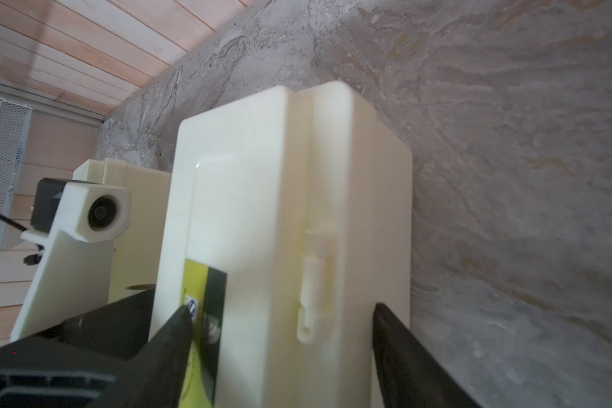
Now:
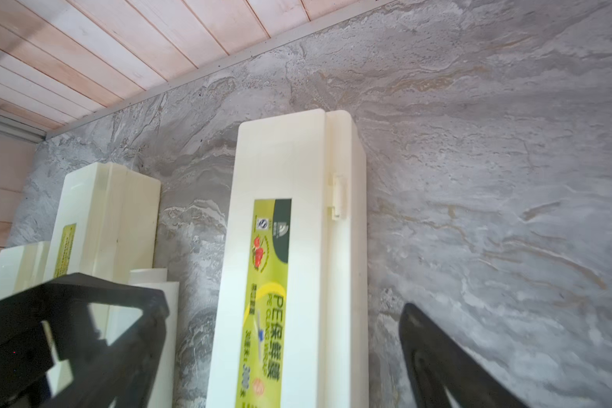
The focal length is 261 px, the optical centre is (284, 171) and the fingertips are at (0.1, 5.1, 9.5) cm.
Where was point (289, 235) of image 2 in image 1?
[219, 348]
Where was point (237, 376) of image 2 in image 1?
out of view
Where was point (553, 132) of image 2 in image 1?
out of view
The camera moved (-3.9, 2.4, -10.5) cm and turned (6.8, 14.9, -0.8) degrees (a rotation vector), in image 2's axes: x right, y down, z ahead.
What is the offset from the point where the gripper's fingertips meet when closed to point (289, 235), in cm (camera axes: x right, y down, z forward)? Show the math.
Match in image 1: (219, 348)
Lens distortion: small
Corrected for the turn = (219, 348) rotated by (-6.8, -14.9, 0.8) degrees = (125, 421)
Disparity in y = 421 − 235 = 186 px
Pixels from centre = 421 − 171 = 250 px
Depth = (focal length × move down − pixels from centre × move ahead) / disparity = (261 × 2.4 − 250 × (-10.5)) / 186 = (626.4 − (-2625)) / 186 = 3251.4 / 186 = 17.5 cm
Right of the camera ≈ 0.3 cm
Down from the camera ≈ 4.0 cm
From the fingertips = (right, down, depth) − fingertips = (0.3, 4.0, 17.5) − (0.1, 5.1, 9.5) = (0.2, -1.1, 8.0) cm
Would closing now pinch that exact spot? no
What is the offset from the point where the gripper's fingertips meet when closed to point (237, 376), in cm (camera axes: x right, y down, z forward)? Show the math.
Match in image 1: out of view, so can't triangulate
Estimated depth ≈ 15.8 cm
Right of the camera ≈ -2.8 cm
Down from the camera ≈ 11.6 cm
From the fingertips = (right, down, depth) − fingertips = (-2.8, 11.6, 15.8) − (0.1, 5.1, 9.5) = (-2.9, 6.5, 6.3) cm
Would closing now pinch that exact spot? no
